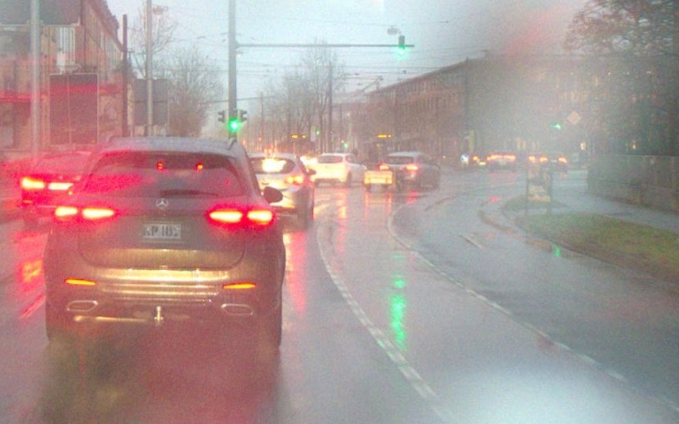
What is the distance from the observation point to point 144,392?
9.15 metres

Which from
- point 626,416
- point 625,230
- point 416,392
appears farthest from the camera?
point 625,230

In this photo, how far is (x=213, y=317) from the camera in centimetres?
917

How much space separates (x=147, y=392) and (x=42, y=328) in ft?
2.87

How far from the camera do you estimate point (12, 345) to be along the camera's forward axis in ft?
29.8

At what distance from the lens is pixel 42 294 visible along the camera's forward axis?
9.12 m

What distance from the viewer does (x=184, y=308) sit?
918 centimetres

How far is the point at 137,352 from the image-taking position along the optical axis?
30.0 feet

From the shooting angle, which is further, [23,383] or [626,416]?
[23,383]

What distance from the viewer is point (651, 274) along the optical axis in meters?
18.4

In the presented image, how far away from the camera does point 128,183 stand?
9.16 metres

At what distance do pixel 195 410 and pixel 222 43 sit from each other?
8.11 ft

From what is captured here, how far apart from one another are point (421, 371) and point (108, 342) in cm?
235

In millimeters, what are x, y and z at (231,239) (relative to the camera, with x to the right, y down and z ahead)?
(-773, 189, 9259)

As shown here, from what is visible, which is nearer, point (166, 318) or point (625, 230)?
point (166, 318)

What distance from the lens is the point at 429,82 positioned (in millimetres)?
31459

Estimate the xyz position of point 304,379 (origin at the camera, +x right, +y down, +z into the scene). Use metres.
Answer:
(-0.25, 1.12, 9.20)

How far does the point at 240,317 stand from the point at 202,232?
25.1 inches

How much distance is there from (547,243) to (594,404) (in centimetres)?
2280

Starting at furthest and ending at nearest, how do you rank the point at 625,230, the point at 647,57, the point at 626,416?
1. the point at 647,57
2. the point at 625,230
3. the point at 626,416

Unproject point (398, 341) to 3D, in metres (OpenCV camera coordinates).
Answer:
(0.41, 0.86, 9.30)

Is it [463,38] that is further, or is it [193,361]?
[463,38]

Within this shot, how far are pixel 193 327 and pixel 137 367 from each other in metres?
0.48
